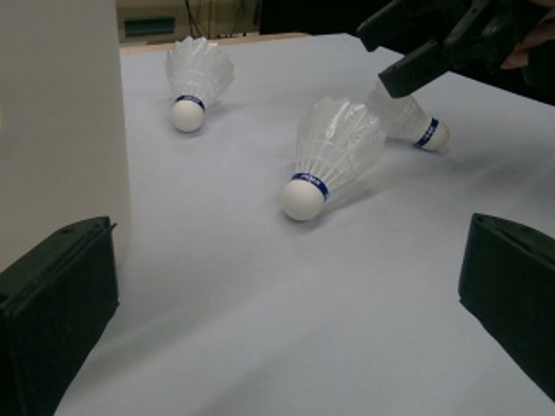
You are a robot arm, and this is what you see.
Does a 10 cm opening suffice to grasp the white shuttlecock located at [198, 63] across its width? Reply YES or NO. YES
